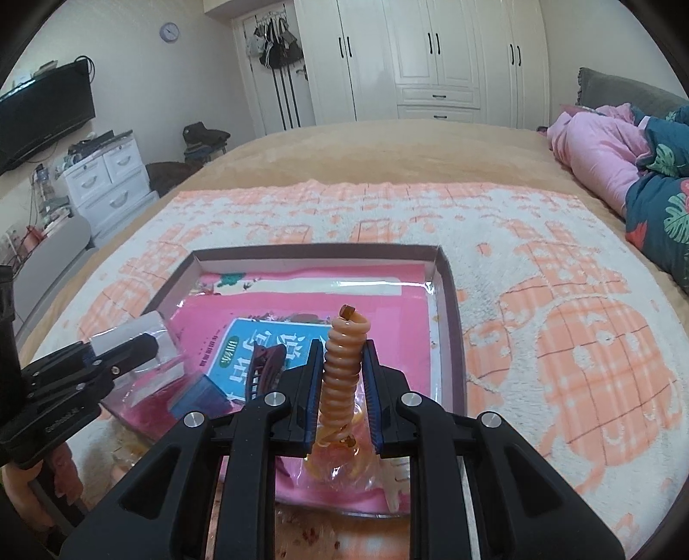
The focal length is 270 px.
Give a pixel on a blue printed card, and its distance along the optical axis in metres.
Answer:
[240,334], 0.237 metres

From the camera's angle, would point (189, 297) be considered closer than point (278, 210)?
Yes

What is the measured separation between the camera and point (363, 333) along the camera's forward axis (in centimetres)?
11.5

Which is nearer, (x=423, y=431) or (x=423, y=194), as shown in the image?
(x=423, y=431)

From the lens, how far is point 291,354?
0.215m

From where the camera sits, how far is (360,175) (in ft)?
1.742

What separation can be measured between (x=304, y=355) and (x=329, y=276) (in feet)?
0.321

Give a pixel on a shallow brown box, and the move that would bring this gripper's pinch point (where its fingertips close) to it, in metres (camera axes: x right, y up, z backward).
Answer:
[452,328], offset (0.081, 0.003, -0.054)

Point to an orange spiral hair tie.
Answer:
(344, 367)

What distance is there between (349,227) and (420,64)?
7.849 feet

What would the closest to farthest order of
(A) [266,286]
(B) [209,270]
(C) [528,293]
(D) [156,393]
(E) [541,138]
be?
(D) [156,393] → (C) [528,293] → (A) [266,286] → (B) [209,270] → (E) [541,138]

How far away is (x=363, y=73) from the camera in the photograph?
1.837 metres

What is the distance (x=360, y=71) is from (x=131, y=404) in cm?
265.1

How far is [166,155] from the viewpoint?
1657mm

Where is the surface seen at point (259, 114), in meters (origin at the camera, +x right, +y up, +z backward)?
(-1.022, 2.100, -2.692)

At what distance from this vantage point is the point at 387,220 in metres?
0.352

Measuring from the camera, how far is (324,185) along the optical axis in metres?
0.487

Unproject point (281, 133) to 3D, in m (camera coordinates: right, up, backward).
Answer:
(-0.359, 0.888, -1.360)

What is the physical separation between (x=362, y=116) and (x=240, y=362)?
8.332 ft

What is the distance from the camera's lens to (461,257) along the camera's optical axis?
0.909ft
